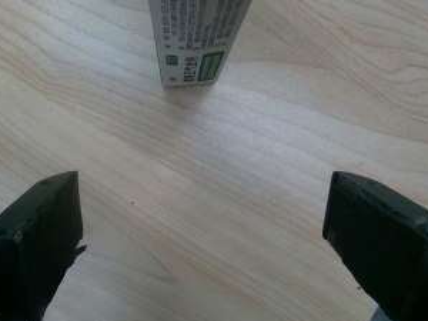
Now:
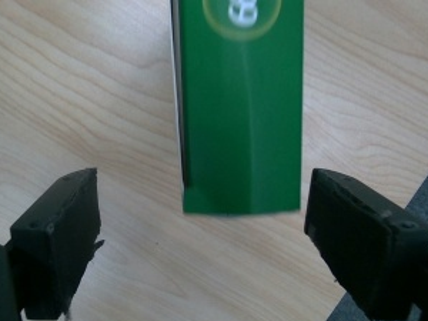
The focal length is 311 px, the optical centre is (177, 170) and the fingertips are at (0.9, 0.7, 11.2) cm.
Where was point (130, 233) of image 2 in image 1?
[94, 188]
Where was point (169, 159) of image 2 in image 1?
[149, 86]
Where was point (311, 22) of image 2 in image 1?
out of view
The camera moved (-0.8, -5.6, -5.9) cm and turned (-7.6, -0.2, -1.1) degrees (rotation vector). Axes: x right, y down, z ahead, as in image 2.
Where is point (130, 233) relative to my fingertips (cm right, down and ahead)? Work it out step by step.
Same point in image 1: (94, 188)
Lens distortion: small
Corrected for the turn = (94, 188) rotated by (7.6, 0.2, 1.1) degrees = (95, 145)
Shift in y = 145 - 233 = -88 px
Pixels from centre = 145 - 170 = -25 px
Depth = (focal length · move down - pixels from centre · move ahead) / shift = (311 · (-5.6) - (-25) · (-5.9)) / (-88) = (-1741.6 - 147.5) / (-88) = -1889.1 / (-88) = 21.5 cm
Right of the camera = (x - centre x) · depth / focal length = (130 - 177) · 21.5 / 311 = -3.2 cm
Down from the camera = (y - centre y) · depth / focal length = (233 - 170) · 21.5 / 311 = 4.4 cm
Offset = (right, down, depth) - fingertips = (-3.2, 4.4, 21.5) - (0.9, 0.7, 11.2) = (-4.1, 3.7, 10.3) cm
Is that point where the fingertips would close? no
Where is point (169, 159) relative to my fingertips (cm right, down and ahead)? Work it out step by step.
Same point in image 1: (149, 86)
Lens distortion: small
Corrected for the turn = (149, 86) rotated by (7.6, 0.2, 1.1) degrees = (151, 39)
Shift in y = 39 - 159 = -120 px
Pixels from centre = 39 - 170 = -131 px
Depth = (focal length · move down - pixels from centre · move ahead) / shift = (311 · (-5.6) - (-131) · (-5.9)) / (-120) = (-1741.6 - 772.9) / (-120) = -2514.5 / (-120) = 21.0 cm
Right of the camera = (x - centre x) · depth / focal length = (169 - 177) · 21.0 / 311 = -0.5 cm
Down from the camera = (y - centre y) · depth / focal length = (159 - 170) · 21.0 / 311 = -0.7 cm
Offset = (right, down, depth) - fingertips = (-0.5, -0.7, 21.0) - (0.9, 0.7, 11.2) = (-1.4, -1.4, 9.8) cm
Is that point where the fingertips would close? no
